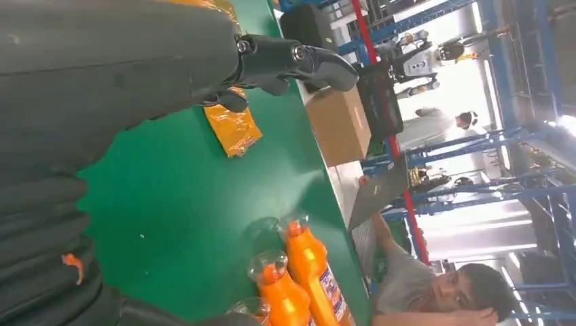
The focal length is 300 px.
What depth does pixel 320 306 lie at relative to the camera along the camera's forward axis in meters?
0.539

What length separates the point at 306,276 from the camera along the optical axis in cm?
53.9

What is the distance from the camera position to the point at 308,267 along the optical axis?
54.2 cm

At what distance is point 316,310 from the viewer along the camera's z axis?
21.18 inches

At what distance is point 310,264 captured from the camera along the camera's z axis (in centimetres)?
54.4

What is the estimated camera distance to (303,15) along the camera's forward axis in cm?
87.0
